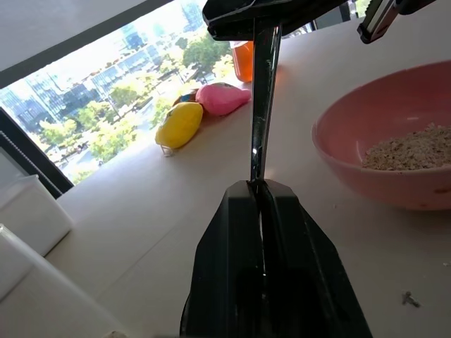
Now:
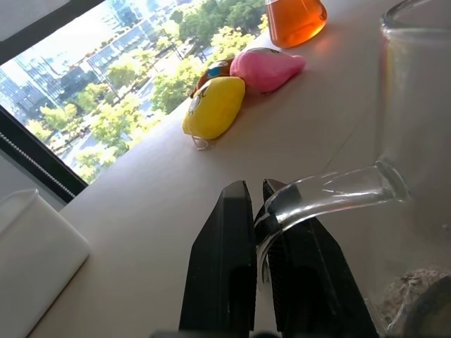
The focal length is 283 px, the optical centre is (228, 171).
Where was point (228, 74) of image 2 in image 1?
[194, 100]
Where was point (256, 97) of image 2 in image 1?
[215, 118]
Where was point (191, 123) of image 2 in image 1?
[159, 135]
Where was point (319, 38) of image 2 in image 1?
hidden
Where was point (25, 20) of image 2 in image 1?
[38, 46]
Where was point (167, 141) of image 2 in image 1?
[144, 150]
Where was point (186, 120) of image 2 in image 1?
[157, 133]
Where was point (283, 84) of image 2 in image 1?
[234, 110]
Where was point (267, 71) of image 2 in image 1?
[220, 99]
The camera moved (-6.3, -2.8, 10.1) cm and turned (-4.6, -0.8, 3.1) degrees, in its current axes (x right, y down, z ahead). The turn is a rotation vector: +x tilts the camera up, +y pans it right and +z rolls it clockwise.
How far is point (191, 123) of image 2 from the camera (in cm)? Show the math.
Match in image 1: (159, 135)
Lens distortion: small
Corrected for the turn = (159, 135) rotated by (4.6, 0.8, -3.1) degrees = (160, 116)
Shift in x = 160 - 191 = -31 px
Pixels from centre = 160 - 228 = -68 px
Depth = (focal length * move right - pixels from centre * move ahead) / shift = (283 * (-6.3) - (-68) * 10.1) / (-31) = (-1782.9 - (-686.8)) / (-31) = -1096.1 / (-31) = 35.4 cm
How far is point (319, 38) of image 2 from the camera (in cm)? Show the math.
Match in image 1: hidden, so can't triangulate
Estimated depth ~ 42.4 cm
